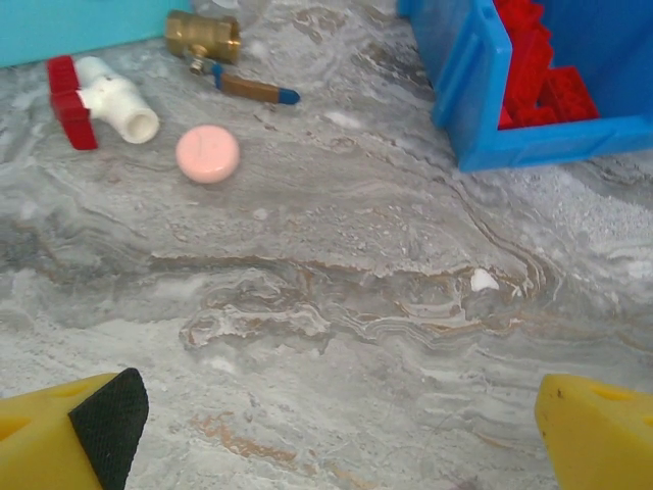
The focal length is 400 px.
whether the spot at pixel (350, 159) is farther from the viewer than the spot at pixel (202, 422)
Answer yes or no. Yes.
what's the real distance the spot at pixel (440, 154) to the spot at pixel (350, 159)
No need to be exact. The distance is about 0.08 metres.
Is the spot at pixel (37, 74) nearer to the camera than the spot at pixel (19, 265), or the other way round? Pretty sure it's the spot at pixel (19, 265).
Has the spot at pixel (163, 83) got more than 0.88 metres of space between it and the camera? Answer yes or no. No.
